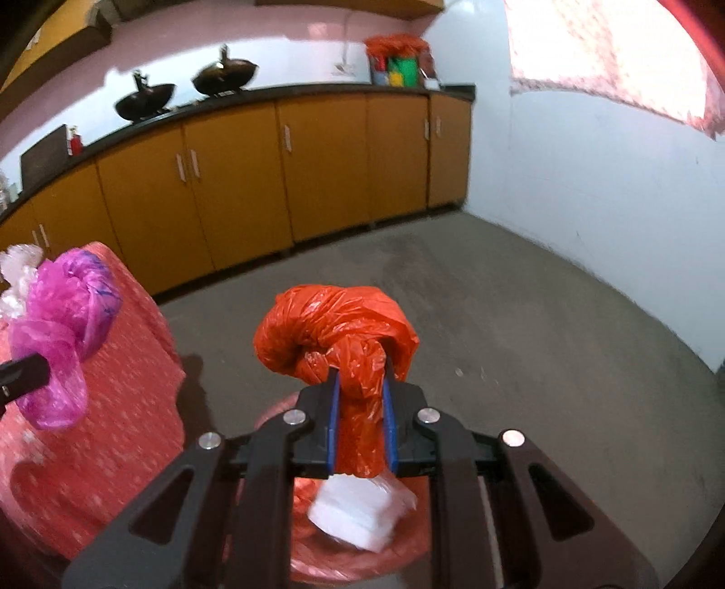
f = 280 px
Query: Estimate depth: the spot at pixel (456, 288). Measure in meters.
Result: 1.021m.
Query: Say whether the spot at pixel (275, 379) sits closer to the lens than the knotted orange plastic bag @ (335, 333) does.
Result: No.
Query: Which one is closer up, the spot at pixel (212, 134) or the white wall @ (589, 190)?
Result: The spot at pixel (212, 134).
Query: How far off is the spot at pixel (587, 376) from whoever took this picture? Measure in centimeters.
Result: 61.7cm.
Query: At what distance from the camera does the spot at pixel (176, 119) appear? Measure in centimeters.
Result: 69.1cm.
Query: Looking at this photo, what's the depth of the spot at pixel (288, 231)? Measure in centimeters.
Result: 119.5cm.
